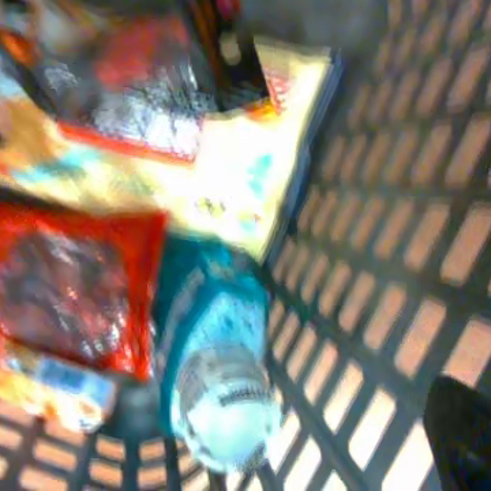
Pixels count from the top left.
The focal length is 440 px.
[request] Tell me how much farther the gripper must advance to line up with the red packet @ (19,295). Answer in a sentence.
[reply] Only counting the approach direction, the red packet @ (19,295) is forward of the fingertip plane by 15.2 cm.
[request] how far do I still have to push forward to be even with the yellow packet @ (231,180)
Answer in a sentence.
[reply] The yellow packet @ (231,180) lies ahead of the gripper tips, along the gripper axis, by 18.8 cm.
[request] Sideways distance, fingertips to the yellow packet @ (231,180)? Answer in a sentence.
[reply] The sideways correction needed to align the end effector with the yellow packet @ (231,180) is 1.2 cm right.
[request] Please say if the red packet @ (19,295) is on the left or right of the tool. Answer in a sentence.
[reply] From the hand's current position, the red packet @ (19,295) is to the left.
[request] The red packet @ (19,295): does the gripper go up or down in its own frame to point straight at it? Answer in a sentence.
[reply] In the gripper's own frame, the vertical direction toward the red packet @ (19,295) is down.
